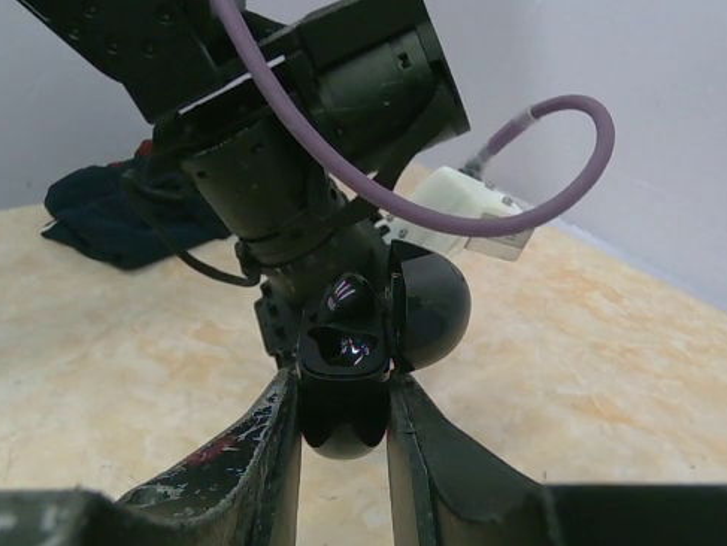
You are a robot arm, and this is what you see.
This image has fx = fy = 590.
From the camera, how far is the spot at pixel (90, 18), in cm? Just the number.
21.3
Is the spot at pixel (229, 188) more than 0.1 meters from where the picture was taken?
Yes.
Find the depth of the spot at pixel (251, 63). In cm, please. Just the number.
19.2
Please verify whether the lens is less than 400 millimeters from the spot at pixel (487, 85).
No.
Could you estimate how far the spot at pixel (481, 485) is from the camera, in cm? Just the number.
7.8
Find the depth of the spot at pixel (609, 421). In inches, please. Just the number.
16.9
